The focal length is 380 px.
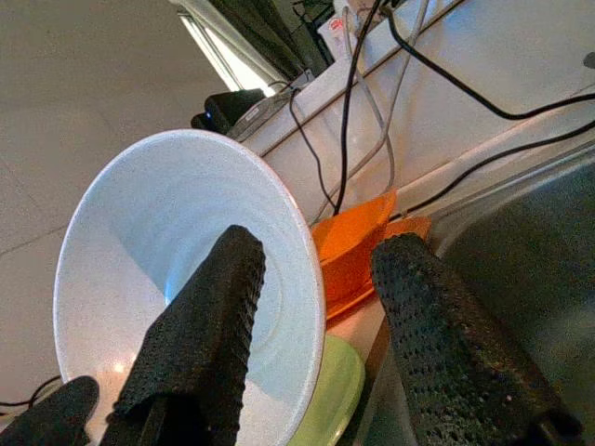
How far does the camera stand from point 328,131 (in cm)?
55.0

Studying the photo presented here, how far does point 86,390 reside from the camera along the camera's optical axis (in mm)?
189

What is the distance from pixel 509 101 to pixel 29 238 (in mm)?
853

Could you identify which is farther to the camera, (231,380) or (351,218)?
(351,218)

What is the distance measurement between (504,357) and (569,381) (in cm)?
39.5

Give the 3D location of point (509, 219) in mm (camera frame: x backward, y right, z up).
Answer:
(-384, 220, -1)

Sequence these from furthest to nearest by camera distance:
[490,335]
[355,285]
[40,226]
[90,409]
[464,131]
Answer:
[40,226] → [464,131] → [355,285] → [90,409] → [490,335]

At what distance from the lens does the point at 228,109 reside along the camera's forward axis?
69.9cm

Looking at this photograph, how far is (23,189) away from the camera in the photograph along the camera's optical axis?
0.77m

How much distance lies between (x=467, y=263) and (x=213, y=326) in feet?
1.22

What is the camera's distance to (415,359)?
77 millimetres

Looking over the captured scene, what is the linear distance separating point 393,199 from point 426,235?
0.168ft

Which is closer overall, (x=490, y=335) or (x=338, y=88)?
(x=490, y=335)

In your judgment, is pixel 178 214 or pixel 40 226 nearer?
pixel 178 214

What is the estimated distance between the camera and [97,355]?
8.04 inches

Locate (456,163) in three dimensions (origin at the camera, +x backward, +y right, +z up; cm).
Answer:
(-49.2, 21.0, 7.4)

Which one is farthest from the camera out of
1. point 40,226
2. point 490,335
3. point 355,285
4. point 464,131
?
point 40,226

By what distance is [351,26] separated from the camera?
0.47 meters

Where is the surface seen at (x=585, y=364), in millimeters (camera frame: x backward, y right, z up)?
(-359, 278, -141)

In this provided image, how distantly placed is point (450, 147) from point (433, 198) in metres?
0.07

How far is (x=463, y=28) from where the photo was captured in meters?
0.43

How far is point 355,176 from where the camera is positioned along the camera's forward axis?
558mm
